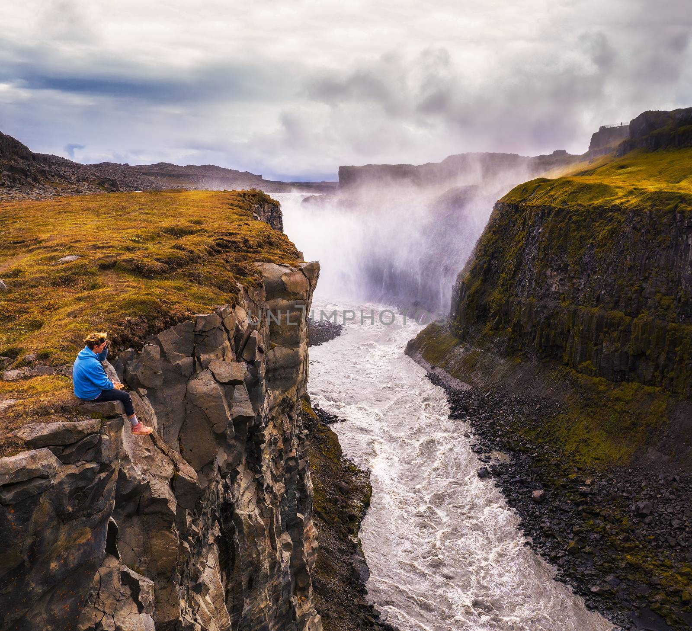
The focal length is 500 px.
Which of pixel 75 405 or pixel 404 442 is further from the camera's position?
pixel 404 442

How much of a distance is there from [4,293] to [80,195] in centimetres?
3991

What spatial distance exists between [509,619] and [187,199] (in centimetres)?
4504

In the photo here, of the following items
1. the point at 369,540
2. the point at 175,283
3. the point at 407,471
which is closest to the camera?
the point at 175,283

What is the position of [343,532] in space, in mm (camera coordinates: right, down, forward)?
(-193, 17595, 40375)

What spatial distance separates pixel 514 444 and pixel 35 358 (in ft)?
173

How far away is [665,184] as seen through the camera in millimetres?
69500

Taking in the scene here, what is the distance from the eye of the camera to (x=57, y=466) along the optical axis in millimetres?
10328

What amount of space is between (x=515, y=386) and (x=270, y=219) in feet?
129

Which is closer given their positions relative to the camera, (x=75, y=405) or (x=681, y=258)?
(x=75, y=405)

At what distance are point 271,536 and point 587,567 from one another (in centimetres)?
2917

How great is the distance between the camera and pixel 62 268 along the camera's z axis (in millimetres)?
22453

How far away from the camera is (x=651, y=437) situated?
50312 millimetres

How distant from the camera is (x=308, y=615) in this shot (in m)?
26.5

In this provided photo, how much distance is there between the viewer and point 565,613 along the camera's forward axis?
116ft

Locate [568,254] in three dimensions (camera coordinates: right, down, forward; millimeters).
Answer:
(29843, -8195, 66812)

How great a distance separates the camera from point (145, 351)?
51.0 ft

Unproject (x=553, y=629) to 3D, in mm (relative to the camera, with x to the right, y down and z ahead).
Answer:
(14328, 21649, 34281)

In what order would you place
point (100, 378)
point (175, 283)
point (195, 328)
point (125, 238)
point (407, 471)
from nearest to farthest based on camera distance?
point (100, 378)
point (195, 328)
point (175, 283)
point (125, 238)
point (407, 471)

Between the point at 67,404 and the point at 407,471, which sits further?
the point at 407,471

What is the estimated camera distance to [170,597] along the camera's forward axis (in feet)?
44.5

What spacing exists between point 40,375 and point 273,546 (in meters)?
13.6

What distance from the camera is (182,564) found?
14.7 metres
